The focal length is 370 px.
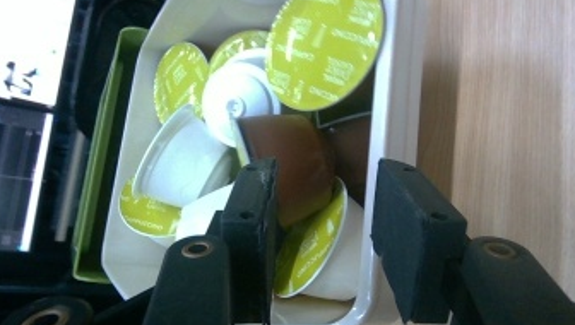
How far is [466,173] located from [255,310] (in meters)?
0.115

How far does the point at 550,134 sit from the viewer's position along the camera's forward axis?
12.9cm

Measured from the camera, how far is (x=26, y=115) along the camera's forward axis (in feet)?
5.186

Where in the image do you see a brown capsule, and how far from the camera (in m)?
(295, 154), 0.131 m

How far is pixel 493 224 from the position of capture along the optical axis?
0.459ft

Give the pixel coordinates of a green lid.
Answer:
(315,252)

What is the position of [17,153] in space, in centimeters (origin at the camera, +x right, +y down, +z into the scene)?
(-111.8, -3.8, 155.0)

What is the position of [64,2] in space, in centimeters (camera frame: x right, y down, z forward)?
(-99.7, -71.3, 169.3)

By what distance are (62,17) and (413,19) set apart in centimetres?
196.2

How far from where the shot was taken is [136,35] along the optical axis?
0.720 ft

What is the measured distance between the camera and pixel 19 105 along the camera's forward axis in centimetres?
157.3

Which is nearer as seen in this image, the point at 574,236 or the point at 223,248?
the point at 223,248

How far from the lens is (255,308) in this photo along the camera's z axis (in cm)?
7.8

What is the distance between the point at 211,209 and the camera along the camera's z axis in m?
0.138

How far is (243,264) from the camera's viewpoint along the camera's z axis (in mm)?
76

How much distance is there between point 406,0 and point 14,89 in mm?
1880

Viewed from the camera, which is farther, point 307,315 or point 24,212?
point 24,212

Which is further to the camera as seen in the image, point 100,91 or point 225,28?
point 100,91

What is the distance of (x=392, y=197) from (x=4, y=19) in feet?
6.591
